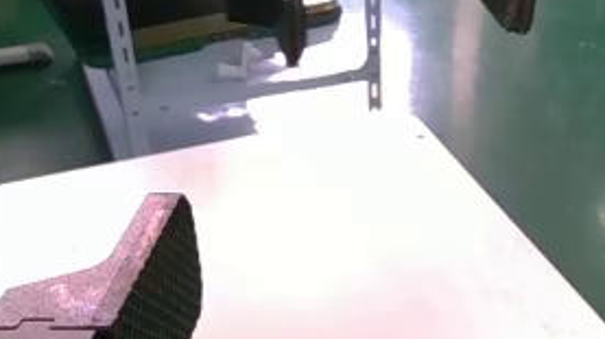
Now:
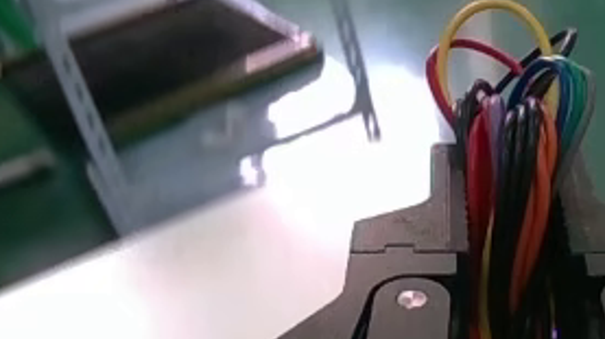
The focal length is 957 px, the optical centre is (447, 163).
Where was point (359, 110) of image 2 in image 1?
[365, 75]
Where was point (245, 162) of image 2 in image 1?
[252, 100]
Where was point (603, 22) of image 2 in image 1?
[598, 33]
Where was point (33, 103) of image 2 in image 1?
out of view
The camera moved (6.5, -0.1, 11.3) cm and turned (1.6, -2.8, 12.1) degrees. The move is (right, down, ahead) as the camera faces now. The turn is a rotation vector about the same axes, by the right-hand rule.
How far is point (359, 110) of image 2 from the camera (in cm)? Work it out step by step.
Same point in image 1: (365, 75)
Lens distortion: small
With the camera's turn undone = (365, 75) rotated by (-1.6, 2.8, -12.1) degrees = (398, 116)
Parallax in x = 398 − 359 = 39 px
Pixels from centre = 398 − 447 = -49 px
Depth = (focal length × move right − pixels from centre × move ahead) ÷ parallax = (957 × 6.5 − (-49) × 11.3) ÷ 39 = (6220.5 − (-553.7)) ÷ 39 = 6774.2 ÷ 39 = 173.7 cm
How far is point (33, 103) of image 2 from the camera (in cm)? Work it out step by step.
Same point in image 1: out of view, so can't triangulate
Depth ≈ 181.6 cm
